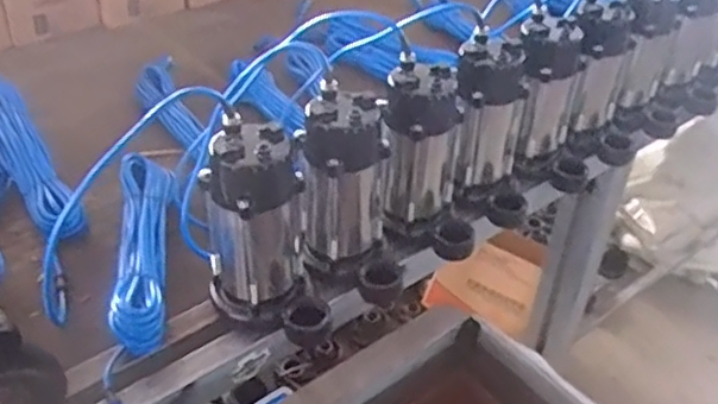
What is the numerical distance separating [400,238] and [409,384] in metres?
0.21

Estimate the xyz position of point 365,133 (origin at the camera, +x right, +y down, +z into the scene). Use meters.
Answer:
(0.007, -0.077, 0.829)

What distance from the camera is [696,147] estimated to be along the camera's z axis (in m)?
2.22

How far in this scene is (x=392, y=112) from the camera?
3.018 feet

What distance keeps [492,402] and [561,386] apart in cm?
15.8

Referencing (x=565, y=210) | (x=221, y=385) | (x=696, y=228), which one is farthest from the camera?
(x=696, y=228)

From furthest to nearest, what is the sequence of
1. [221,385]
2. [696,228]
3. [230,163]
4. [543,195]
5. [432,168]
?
1. [696,228]
2. [543,195]
3. [432,168]
4. [221,385]
5. [230,163]

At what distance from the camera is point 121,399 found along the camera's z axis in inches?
31.18

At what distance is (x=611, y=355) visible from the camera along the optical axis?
79.20 inches

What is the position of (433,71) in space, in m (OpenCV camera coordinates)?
(0.091, -0.160, 0.905)

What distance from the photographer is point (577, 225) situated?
139.2 centimetres

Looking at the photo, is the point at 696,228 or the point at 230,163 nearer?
the point at 230,163

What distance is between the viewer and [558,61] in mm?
1030

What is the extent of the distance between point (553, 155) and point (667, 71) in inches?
11.67

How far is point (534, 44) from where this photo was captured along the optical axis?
3.359ft

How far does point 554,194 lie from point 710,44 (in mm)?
448

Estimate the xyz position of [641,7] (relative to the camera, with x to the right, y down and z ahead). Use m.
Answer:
(0.428, -0.295, 1.115)

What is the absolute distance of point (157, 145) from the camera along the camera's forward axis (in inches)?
46.28

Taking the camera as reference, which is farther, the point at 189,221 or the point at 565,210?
the point at 565,210

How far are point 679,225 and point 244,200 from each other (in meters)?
1.65

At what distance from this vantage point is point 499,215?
1071 millimetres

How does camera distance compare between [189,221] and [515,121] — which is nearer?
[189,221]

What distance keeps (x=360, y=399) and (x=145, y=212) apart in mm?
379
